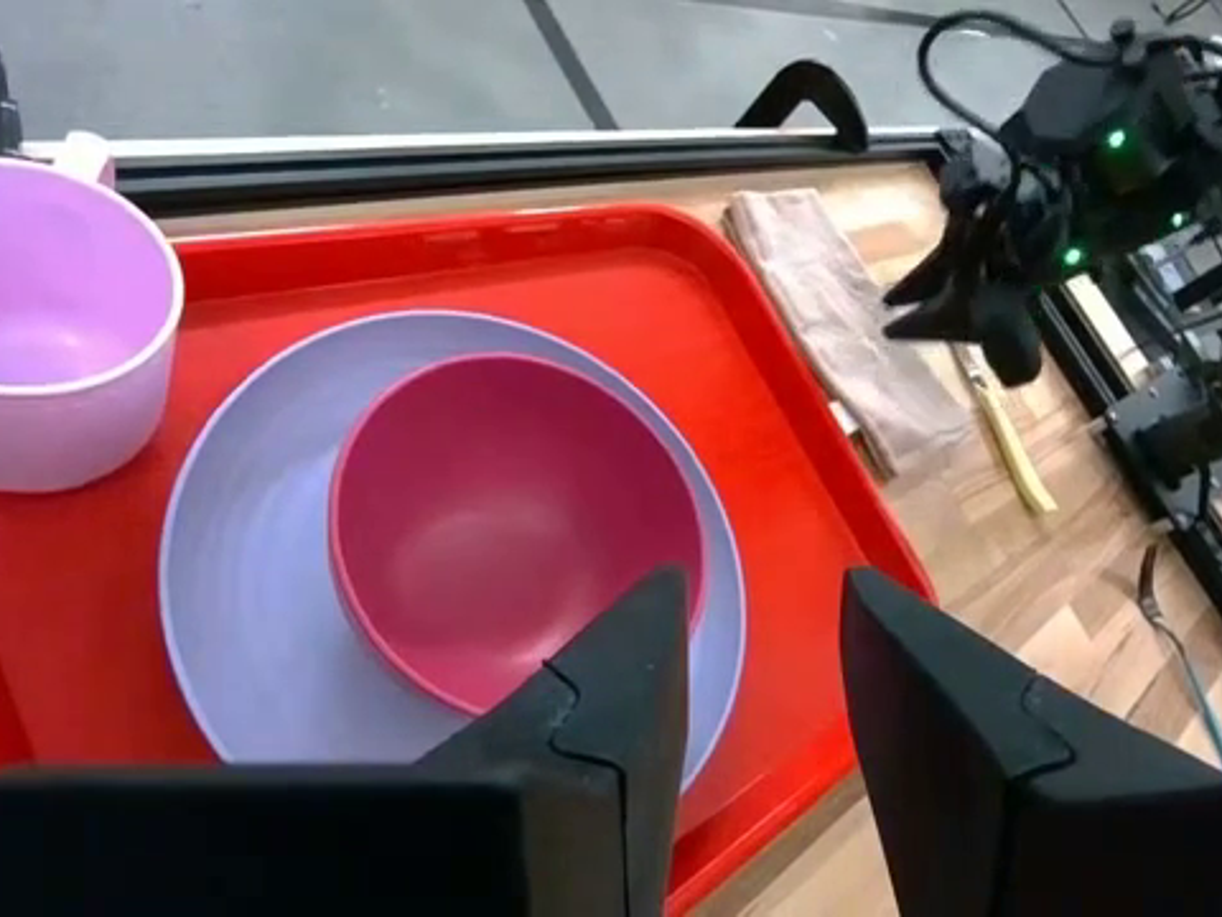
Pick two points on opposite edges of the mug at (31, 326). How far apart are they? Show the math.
Actual span ≈ 11.1 cm
Opposite edges: (31, 161), (31, 490)
Span in the image = 490 − 161 = 329 px
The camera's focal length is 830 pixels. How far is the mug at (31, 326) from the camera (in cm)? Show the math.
Depth = focal length × actual span ÷ span in the image = 830 × 11.1 ÷ 329 = 28.0 cm
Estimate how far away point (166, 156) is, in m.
0.371
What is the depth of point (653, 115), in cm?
207.3
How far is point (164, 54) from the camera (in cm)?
140.3
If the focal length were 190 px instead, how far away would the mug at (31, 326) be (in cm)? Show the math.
Depth = focal length × actual span ÷ span in the image = 190 × 11.1 ÷ 329 = 6.4 cm
